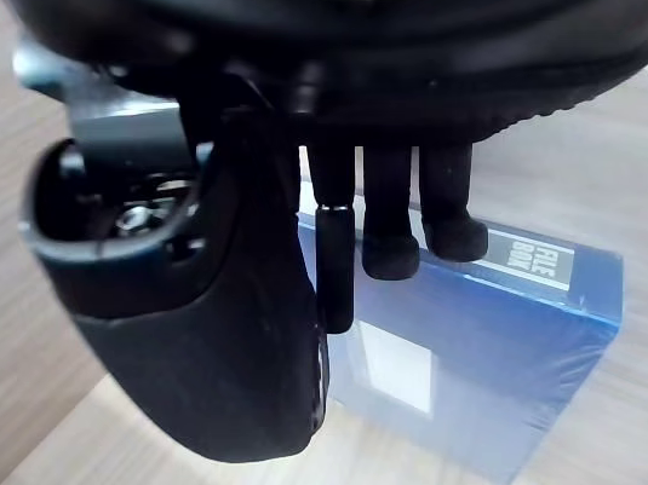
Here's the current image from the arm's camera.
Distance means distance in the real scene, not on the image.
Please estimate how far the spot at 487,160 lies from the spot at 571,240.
4.8cm
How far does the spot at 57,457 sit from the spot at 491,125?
49.6cm
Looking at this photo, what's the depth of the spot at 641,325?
15.5cm
